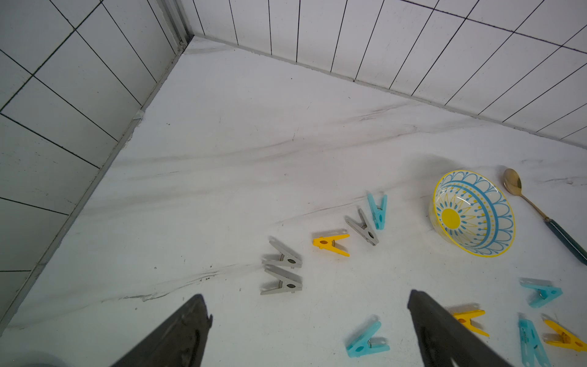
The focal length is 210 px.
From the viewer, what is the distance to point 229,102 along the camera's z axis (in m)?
0.384

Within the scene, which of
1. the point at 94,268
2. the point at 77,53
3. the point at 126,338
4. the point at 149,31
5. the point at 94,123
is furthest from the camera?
the point at 149,31

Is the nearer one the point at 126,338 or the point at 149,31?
the point at 126,338

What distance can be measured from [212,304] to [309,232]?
158 millimetres

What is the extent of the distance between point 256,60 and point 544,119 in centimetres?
61.2

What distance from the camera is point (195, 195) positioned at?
317 mm

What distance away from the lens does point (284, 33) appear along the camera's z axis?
411 millimetres

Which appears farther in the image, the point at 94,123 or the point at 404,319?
the point at 94,123

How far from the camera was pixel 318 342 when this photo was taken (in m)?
0.267

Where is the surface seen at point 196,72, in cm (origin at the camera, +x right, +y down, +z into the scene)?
(-20.8, -20.4, 40.1)

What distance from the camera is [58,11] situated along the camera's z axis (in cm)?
26.4

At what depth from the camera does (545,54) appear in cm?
34.0

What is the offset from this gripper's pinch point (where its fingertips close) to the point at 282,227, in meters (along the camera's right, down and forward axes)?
(-0.029, 0.012, 0.218)

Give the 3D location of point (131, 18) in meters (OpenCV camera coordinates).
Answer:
(-0.292, -0.265, 0.352)

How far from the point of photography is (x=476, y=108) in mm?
448

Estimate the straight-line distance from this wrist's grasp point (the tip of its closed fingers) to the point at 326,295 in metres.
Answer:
0.217

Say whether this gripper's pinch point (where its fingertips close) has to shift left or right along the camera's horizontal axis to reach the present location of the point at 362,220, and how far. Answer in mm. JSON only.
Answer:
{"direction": "right", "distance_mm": 96}

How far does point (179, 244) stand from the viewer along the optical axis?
11.43 inches

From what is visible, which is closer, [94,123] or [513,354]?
[513,354]

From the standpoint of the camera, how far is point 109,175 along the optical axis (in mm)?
314

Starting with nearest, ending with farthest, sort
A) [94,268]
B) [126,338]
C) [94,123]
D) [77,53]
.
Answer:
[126,338] < [94,268] < [77,53] < [94,123]

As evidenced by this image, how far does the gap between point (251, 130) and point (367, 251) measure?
271 mm

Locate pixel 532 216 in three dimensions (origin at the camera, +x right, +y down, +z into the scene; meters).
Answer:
(0.409, 0.053, 0.365)

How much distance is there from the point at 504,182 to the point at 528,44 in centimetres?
21.4

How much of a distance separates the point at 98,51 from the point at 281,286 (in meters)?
0.430

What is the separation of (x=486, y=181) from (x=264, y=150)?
356 mm

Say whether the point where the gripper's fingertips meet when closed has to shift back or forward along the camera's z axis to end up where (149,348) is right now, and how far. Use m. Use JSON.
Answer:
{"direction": "back", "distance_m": 0.032}
